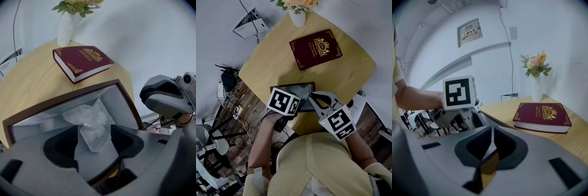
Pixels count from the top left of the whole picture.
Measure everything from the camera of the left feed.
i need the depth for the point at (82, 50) The camera is 19.0 cm from the point at (82, 50).
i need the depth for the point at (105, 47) The camera is 30.8 cm from the point at (105, 47).
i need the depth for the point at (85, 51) The camera is 19.3 cm from the point at (85, 51).
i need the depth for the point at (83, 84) The camera is 18.7 cm from the point at (83, 84).
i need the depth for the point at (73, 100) The camera is 7.1 cm from the point at (73, 100).
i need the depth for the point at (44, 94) The camera is 12.1 cm from the point at (44, 94).
